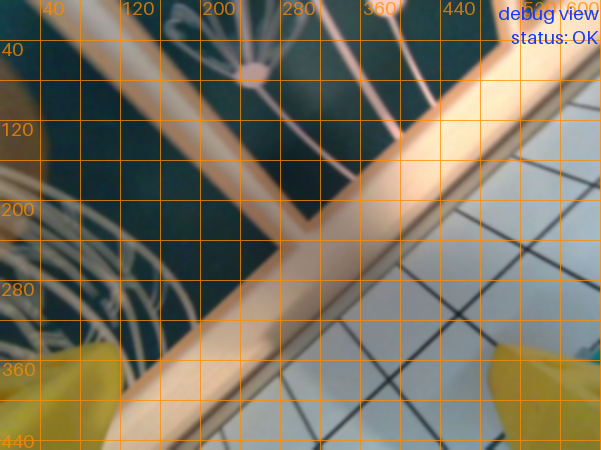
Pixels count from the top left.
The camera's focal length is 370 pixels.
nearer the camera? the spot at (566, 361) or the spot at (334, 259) The spot at (566, 361).
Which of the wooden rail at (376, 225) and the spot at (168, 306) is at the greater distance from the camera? The wooden rail at (376, 225).
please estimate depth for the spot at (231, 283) 41.2 cm.
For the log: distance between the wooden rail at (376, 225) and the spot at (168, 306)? 26.2 cm.
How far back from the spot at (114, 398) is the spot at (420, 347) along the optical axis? 29.5 cm.
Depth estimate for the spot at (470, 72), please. 42.7 cm.
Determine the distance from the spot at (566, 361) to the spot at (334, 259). 38.4 cm.
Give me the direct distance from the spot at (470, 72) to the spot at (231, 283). 36.6 cm.
